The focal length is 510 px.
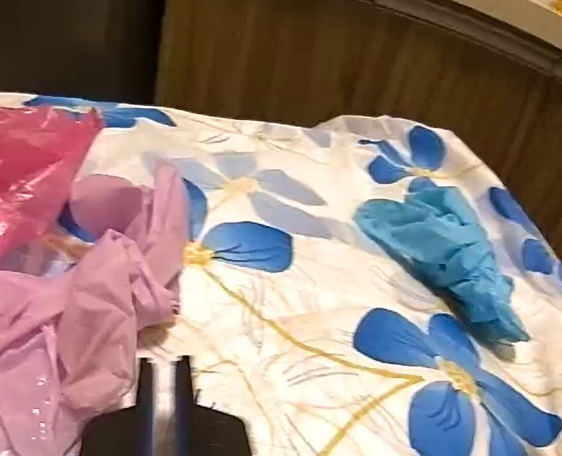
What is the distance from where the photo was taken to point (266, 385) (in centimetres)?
15.2

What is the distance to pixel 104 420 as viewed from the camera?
0.093 m

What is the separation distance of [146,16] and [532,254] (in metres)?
0.663

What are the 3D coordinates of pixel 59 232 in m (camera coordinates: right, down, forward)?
(-0.086, 0.002, 0.183)

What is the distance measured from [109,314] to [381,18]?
2.253 feet

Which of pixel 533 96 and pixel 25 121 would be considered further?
pixel 533 96

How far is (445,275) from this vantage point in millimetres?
238

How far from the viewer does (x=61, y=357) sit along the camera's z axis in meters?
0.114

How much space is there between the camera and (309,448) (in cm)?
13.6

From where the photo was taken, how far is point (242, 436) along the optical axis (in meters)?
0.095

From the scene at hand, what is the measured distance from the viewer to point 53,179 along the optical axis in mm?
155

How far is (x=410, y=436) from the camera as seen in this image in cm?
14.8

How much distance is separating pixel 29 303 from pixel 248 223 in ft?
0.406

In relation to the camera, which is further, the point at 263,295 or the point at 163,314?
the point at 263,295

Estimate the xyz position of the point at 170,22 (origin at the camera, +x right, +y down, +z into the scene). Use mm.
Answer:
(-166, -334, 755)

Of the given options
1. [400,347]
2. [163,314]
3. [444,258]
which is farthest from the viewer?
[444,258]

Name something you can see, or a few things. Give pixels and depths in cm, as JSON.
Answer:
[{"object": "blue bag", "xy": [444, 245], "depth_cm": 24.2}, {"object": "lilac bag", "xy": [71, 319], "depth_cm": 11.8}, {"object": "blue-flowered cloth", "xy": [295, 269], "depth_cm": 21.1}]

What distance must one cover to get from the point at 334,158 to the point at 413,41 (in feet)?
1.457
